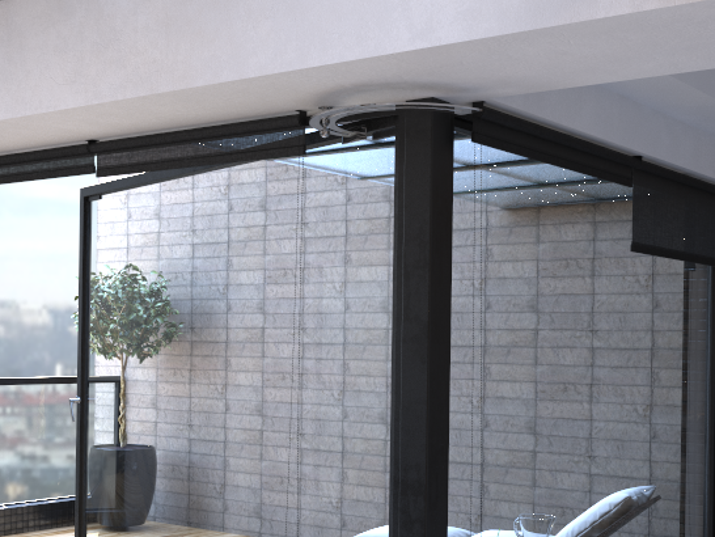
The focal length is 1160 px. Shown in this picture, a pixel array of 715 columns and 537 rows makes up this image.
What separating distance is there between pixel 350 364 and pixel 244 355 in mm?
665

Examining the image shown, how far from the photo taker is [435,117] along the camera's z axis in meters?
3.55

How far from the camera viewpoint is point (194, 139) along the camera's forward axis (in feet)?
13.3

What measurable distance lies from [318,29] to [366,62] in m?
0.17

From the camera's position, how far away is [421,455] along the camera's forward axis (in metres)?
3.49

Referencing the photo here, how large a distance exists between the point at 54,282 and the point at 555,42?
41368mm

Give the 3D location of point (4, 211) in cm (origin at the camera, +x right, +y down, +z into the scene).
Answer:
(-1290, -208, 4215)

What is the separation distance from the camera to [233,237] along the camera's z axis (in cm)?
447

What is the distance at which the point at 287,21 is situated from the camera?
3.24 metres

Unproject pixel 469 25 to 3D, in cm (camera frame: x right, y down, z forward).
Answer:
(27, -59, 290)

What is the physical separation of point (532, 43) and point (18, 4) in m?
1.90

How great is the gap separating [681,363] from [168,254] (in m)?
2.35

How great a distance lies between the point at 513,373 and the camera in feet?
13.2

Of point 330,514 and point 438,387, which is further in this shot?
point 330,514

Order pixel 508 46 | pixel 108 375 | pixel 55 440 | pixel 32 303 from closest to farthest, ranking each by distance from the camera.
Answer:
1. pixel 508 46
2. pixel 108 375
3. pixel 55 440
4. pixel 32 303

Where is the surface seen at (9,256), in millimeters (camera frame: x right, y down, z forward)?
(-12725, -459, 42117)

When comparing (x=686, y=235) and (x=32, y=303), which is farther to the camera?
(x=32, y=303)

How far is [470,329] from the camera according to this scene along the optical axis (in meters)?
3.78

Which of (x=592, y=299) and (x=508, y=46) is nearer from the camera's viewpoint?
(x=508, y=46)

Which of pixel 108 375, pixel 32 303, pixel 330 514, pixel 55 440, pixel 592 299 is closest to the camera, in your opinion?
pixel 330 514

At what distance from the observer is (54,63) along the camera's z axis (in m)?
3.81

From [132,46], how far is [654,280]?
100 inches

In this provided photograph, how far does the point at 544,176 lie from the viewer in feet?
13.8
